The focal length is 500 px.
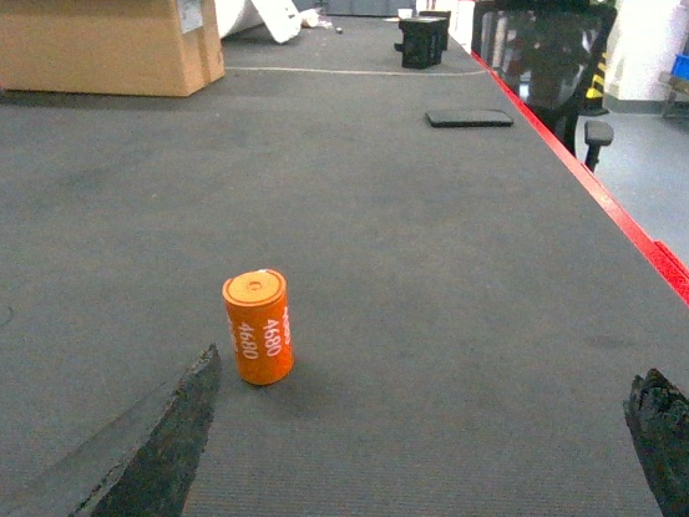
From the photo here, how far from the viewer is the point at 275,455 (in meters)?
0.334

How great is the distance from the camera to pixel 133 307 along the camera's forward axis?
0.474m

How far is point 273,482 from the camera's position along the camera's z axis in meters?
0.318

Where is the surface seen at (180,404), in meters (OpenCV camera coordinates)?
(-0.027, 0.024, 0.085)

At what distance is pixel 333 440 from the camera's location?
0.344m

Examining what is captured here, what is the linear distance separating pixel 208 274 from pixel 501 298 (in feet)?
0.974

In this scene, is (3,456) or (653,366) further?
(653,366)

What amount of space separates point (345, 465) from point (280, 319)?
0.357 feet

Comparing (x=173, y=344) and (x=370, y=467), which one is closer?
(x=370, y=467)

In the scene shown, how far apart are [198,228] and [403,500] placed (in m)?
0.415

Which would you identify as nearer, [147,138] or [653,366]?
[653,366]

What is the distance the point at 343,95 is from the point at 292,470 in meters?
1.009

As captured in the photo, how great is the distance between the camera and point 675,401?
0.085 m

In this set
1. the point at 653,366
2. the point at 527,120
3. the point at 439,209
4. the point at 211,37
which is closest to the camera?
the point at 653,366

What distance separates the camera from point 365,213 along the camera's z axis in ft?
2.130

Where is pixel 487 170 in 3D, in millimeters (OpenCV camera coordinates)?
(228, -141, 790)

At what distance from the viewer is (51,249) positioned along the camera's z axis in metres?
0.568

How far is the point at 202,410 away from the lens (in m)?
0.094

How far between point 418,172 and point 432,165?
0.048 m

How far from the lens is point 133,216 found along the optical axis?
0.643 m

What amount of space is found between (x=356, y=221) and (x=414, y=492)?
1.230 ft

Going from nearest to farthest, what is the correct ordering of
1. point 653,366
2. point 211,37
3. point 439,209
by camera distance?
point 653,366
point 439,209
point 211,37

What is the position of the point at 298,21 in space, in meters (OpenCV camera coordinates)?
(-0.184, -0.945, 1.995)
